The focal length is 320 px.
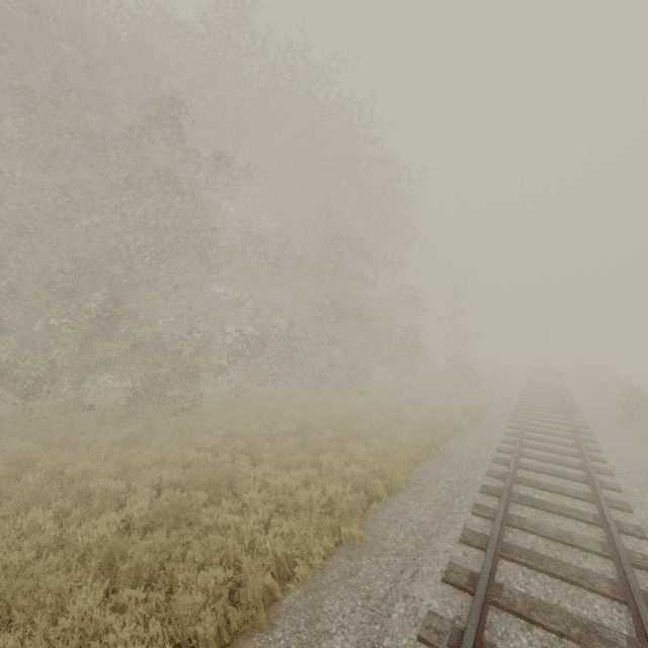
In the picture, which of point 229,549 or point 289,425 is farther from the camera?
point 289,425

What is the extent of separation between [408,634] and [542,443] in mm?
8762

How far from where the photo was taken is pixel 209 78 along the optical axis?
12.8 m

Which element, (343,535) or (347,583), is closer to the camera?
(347,583)

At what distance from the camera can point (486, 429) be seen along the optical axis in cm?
1180

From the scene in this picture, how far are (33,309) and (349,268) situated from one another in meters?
13.7

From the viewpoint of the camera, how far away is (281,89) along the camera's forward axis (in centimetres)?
1652

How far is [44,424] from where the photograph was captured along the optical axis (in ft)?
33.1

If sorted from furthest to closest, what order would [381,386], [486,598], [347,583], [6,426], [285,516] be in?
[381,386] → [6,426] → [285,516] → [347,583] → [486,598]

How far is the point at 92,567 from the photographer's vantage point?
4473mm

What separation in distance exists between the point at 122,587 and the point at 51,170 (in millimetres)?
12023

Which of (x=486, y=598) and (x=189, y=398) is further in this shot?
(x=189, y=398)

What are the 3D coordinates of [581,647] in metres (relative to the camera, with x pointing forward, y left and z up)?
(3.39, -2.70, -3.39)

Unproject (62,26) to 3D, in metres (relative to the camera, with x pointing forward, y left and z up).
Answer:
(8.60, 6.95, 7.89)

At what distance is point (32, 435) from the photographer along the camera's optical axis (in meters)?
9.48

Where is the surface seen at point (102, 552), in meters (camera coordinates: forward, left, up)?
(4.63, 3.16, -3.26)

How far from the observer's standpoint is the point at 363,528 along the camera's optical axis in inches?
223

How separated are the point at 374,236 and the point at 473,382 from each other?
1215 cm

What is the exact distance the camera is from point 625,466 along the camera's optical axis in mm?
8664

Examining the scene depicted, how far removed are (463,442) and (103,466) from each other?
10.0 metres

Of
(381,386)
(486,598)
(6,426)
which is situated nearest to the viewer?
(486,598)

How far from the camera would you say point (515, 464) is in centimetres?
807
